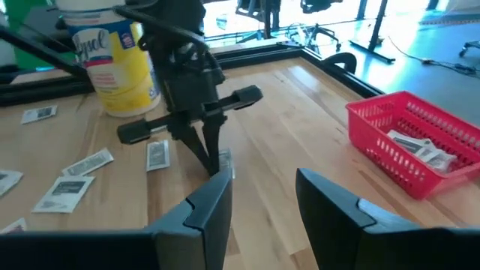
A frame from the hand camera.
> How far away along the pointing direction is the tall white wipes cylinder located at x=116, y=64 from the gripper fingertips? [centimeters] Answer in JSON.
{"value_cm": 30.5}
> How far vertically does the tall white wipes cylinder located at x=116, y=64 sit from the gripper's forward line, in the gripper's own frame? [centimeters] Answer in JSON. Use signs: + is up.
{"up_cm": 2.7}
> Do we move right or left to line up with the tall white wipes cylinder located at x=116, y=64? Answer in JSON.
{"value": "left"}
